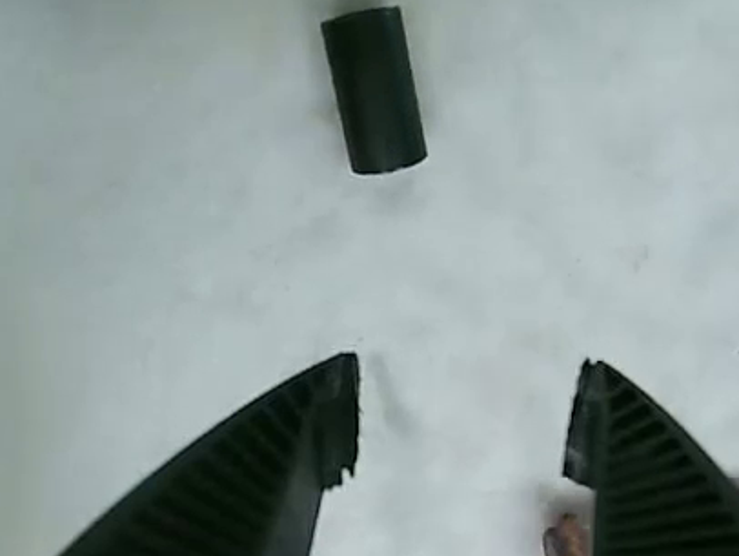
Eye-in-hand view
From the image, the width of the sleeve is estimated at 0.6in.
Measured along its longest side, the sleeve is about 1.3in.
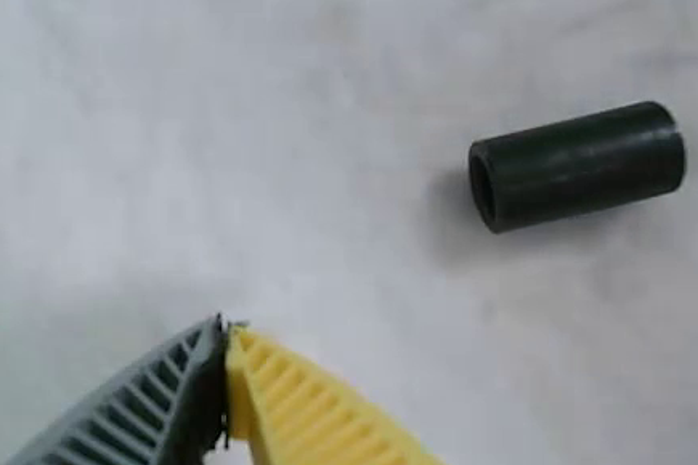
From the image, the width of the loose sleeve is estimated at 0.7in.
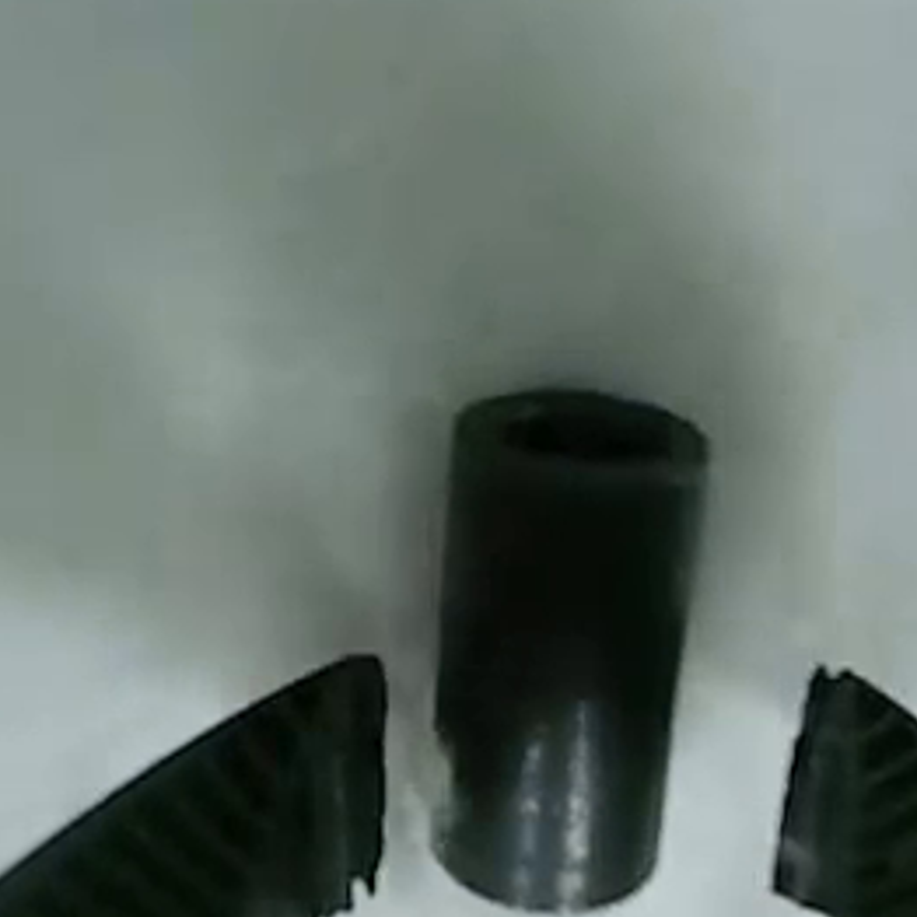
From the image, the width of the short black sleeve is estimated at 0.7in.
